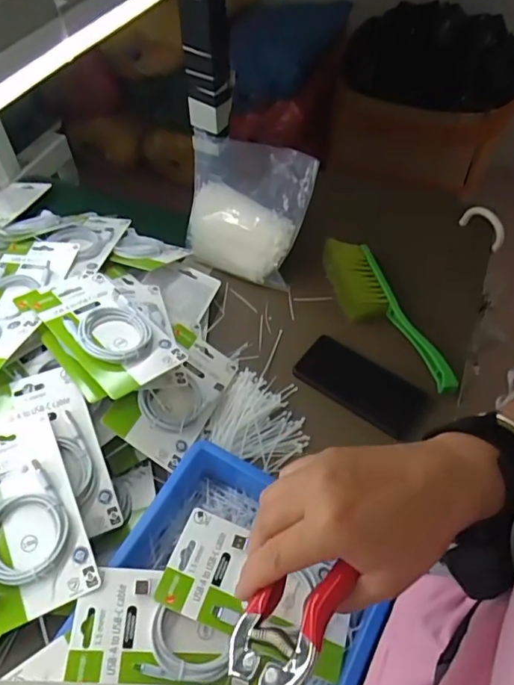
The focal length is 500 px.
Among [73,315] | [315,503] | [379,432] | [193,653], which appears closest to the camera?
[315,503]

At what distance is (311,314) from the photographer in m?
0.744

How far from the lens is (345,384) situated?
2.208 ft

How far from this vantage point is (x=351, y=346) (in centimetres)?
71.0

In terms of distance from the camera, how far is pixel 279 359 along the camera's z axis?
693mm

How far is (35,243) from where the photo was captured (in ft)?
2.219

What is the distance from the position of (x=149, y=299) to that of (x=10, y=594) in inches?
14.63

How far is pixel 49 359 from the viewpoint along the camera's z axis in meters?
0.565

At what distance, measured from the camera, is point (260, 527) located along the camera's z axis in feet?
0.936

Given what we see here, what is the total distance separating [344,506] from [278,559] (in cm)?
4.5

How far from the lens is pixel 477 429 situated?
0.305m

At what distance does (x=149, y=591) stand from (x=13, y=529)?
0.464ft

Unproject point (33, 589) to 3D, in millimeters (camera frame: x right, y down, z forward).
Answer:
(-201, 222, 444)

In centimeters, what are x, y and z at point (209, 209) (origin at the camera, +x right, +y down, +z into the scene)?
(-7.0, -19.7, 74.4)

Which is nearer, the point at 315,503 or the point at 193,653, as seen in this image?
the point at 315,503

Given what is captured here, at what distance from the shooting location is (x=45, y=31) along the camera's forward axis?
1.453 ft

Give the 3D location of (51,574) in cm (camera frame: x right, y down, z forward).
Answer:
(-18.6, 21.0, 44.8)

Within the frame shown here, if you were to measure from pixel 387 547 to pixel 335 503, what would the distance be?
3.5 centimetres

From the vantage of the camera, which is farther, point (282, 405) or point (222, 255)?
point (222, 255)

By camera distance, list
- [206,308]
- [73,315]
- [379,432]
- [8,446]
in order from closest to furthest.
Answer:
[8,446] < [73,315] < [379,432] < [206,308]

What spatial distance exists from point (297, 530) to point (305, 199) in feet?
1.788

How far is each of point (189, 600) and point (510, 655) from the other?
0.303 m
